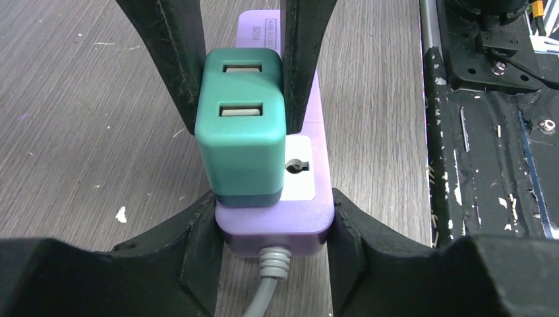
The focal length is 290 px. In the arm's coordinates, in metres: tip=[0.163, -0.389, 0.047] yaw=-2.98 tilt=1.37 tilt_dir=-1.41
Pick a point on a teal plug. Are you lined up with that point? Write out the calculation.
Teal plug: at (239, 131)
Going straight down, the gripper lands at: (274, 194)
Gap right in the picture ≈ -0.009 m
Gap up in the picture ≈ -0.012 m (as if seen from straight overhead; perspective puts the point's pixel above the landing spot)
Picture right, in the arm's axes = (cos(yaw), sin(yaw)) = (cos(-2.98), sin(-2.98)) = (-0.987, -0.161)
Picture up, in the arm's axes = (-sin(yaw), cos(yaw)) = (0.161, -0.987)
Move = gap right · picture right + gap up · picture up = -0.009 · (-0.987, -0.161) + (-0.012) · (0.161, -0.987) = (0.007, 0.013) m
New position = tip + move = (0.163, -0.389) + (0.007, 0.013) = (0.170, -0.376) m
Length of the move = √(0.007² + 0.013²) = 0.015 m
Lined up (within 0.02 m)? 0.015 < 0.02, so yes
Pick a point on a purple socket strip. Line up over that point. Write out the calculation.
Purple socket strip: at (290, 224)
Going straight down, the gripper lands at: (274, 194)
Gap right in the picture ≈ 0.006 m
Gap up in the picture ≈ -0.025 m
Picture right, in the arm's axes = (cos(yaw), sin(yaw)) = (cos(-2.98), sin(-2.98)) = (-0.987, -0.161)
Picture up, in the arm's axes = (-sin(yaw), cos(yaw)) = (0.161, -0.987)
Move = gap right · picture right + gap up · picture up = 0.006 · (-0.987, -0.161) + (-0.025) · (0.161, -0.987) = (-0.010, 0.024) m
New position = tip + move = (0.163, -0.389) + (-0.010, 0.024) = (0.153, -0.365) m
Length of the move = √((-0.010)² + 0.024²) = 0.026 m
Already lined up (within 0.02 m)? 0.026 ≥ 0.02, so no
